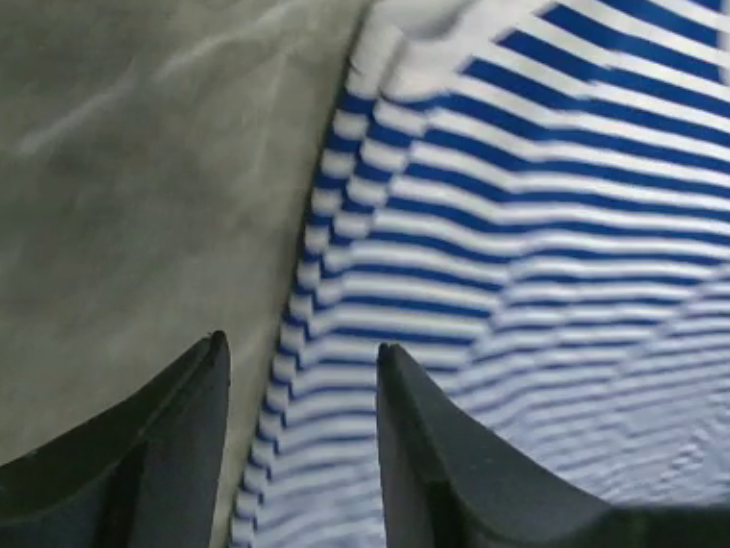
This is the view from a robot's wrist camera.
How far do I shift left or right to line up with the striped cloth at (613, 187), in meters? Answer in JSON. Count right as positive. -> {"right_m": 0.097}
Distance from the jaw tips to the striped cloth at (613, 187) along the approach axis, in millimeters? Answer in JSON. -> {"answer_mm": 97}
